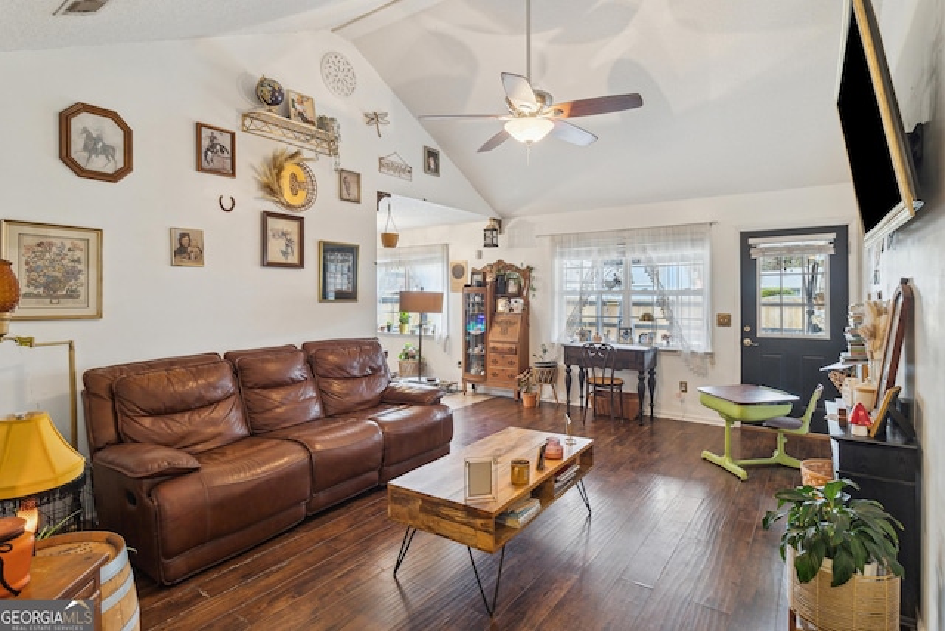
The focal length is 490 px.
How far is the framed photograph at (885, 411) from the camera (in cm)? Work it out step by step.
Opposite edges: (897, 385), (871, 438)
Real span ≈ 24.2 cm
Span in pixels = √((897 - 871)² + (438 - 385)²) = 59 px
Depth = focal length · real span / span in pixels = 490 · 24.2 / 59 = 201.0 cm
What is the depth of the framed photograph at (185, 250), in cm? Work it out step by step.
Opposite edges: (186, 228), (186, 267)
Real span ≈ 25.8 cm
Span in pixels = 267 - 228 = 39 px
Depth = focal length · real span / span in pixels = 490 · 25.8 / 39 = 324.2 cm
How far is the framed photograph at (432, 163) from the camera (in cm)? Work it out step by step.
Opposite edges: (431, 147), (431, 176)
Real span ≈ 31.3 cm
Span in pixels = 176 - 147 = 29 px
Depth = focal length · real span / span in pixels = 490 · 31.3 / 29 = 528.9 cm
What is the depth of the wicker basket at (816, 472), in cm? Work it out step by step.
Opposite edges: (800, 472), (833, 472)
Real span ≈ 19.4 cm
Span in pixels = 833 - 800 = 33 px
Depth = focal length · real span / span in pixels = 490 · 19.4 / 33 = 288.1 cm
